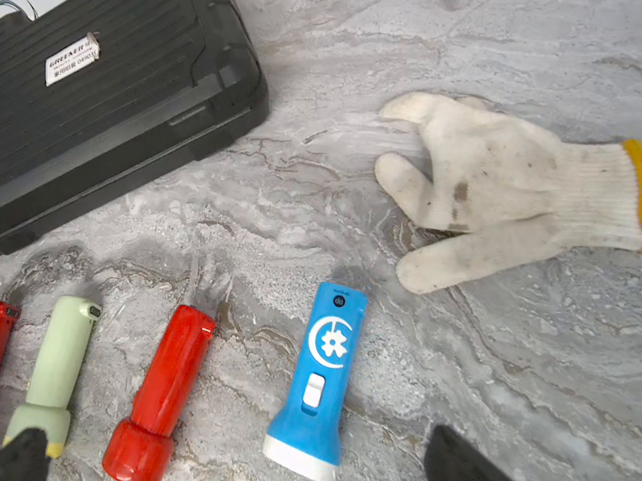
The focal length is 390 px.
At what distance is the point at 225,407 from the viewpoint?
0.963 ft

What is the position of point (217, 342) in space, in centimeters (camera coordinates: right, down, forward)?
(-8.8, 7.9, 31.2)

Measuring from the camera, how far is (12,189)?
1.010 ft

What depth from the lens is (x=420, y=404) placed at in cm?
28.3

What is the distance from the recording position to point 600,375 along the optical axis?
28.0 centimetres

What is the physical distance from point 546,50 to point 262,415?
36.3cm

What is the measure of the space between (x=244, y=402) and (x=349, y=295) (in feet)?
0.370

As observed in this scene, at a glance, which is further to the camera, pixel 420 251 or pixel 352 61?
pixel 352 61

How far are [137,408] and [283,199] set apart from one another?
0.201 meters

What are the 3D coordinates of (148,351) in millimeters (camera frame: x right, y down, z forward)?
(-152, 91, 315)

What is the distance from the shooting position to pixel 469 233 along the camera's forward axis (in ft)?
1.000

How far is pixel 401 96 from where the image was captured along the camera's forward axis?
0.347 meters

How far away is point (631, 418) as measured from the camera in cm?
27.1

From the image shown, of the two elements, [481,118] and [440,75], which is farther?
[440,75]

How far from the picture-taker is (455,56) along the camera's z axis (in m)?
0.378

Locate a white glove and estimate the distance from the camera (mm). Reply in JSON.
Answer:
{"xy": [511, 184], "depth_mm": 303}

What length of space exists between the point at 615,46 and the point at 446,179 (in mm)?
185

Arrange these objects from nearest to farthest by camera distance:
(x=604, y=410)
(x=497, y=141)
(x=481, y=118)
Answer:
(x=604, y=410) → (x=497, y=141) → (x=481, y=118)
